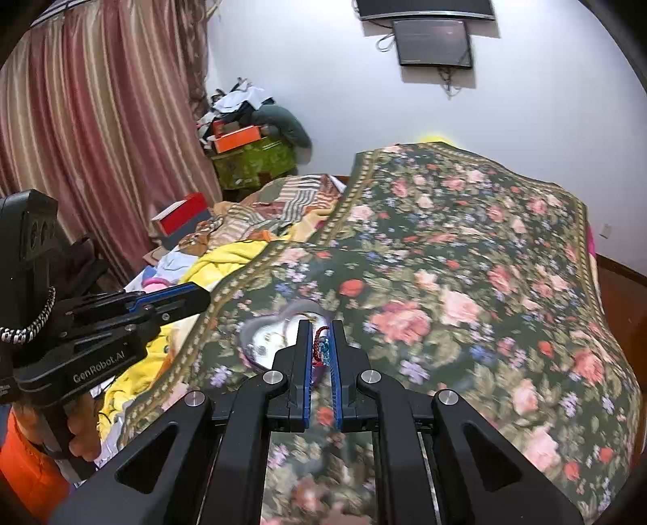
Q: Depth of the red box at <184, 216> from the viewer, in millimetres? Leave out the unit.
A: 1051
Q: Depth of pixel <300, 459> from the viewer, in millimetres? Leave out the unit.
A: 174
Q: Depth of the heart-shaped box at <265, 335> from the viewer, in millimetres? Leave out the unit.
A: 263
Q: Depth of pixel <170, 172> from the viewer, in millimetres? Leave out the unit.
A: 1440
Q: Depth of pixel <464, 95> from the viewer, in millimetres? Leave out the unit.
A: 880
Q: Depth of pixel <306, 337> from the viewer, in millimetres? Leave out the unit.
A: 108
